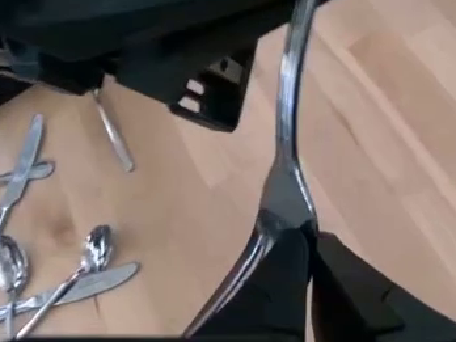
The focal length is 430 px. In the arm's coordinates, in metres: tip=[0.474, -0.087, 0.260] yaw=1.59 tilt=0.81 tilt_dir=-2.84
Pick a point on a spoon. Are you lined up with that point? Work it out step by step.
Spoon: pixel (98, 248)
Spot straight below the gripper: (373, 329)
Gap right in the image ≈ -0.253 m
Gap up in the image ≈ 0.080 m
Image right, in the arm's axes = (cos(yaw), sin(yaw)) = (cos(1.59), sin(1.59)) = (-0.019, 1.000)
Image up, in the arm's axes = (-sin(yaw), cos(yaw)) = (-1.000, -0.019)
Move = gap right × image right + gap up × image up = -0.253 × (-0.019, 1.000) + 0.080 × (-1.000, -0.019) = (-0.075, -0.255) m
Target = tip + move = (0.474, -0.087) + (-0.075, -0.255) = (0.399, -0.342) m
Length of the move = √((-0.075)² + (-0.255)²) = 0.266 m
Lined up (within 0.02 m)? 0.266 ≥ 0.02, so no
